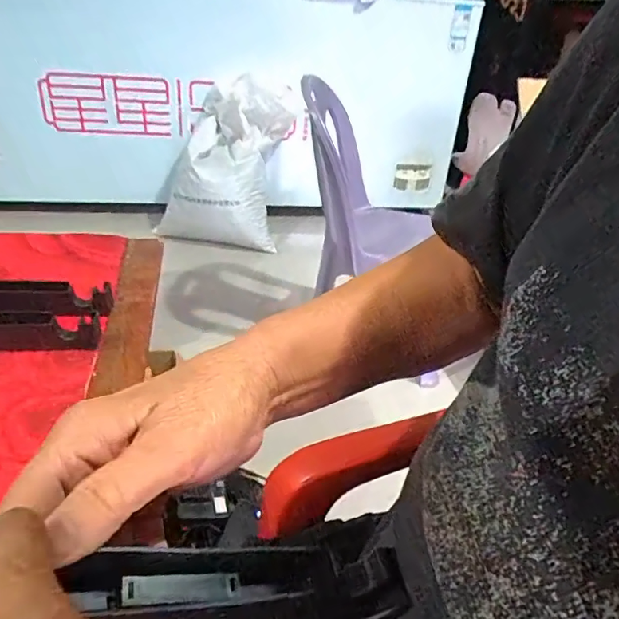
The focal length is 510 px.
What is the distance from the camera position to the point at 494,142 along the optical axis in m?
1.986

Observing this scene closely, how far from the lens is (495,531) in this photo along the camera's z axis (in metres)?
0.173

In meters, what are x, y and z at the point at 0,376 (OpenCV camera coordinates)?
(-0.264, 0.058, 0.436)

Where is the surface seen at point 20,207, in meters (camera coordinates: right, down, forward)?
(-1.074, -0.378, 1.894)

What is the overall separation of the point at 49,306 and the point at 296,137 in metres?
1.533

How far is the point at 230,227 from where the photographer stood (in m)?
1.734

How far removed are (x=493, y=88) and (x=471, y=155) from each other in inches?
12.17

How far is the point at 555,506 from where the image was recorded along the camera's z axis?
16.0 centimetres

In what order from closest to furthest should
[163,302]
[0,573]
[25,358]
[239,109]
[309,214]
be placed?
[0,573] < [25,358] < [163,302] < [239,109] < [309,214]

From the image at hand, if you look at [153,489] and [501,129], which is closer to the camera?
[153,489]

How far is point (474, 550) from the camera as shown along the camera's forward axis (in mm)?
177

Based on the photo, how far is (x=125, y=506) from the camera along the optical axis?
7.16 inches

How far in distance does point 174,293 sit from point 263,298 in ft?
0.858

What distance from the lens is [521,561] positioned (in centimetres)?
16.0

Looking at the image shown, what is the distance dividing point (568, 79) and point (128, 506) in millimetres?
254

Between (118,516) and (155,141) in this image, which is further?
(155,141)

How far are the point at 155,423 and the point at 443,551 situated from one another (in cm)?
11.9

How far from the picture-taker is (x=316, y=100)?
45.42 inches

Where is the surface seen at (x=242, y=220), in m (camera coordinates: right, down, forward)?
(-0.227, -0.304, 1.741)

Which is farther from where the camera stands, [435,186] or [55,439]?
[435,186]

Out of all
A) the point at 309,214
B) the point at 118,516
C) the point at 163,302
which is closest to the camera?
the point at 118,516

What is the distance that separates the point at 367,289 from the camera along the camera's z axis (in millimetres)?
308

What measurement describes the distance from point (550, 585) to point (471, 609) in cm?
3.6
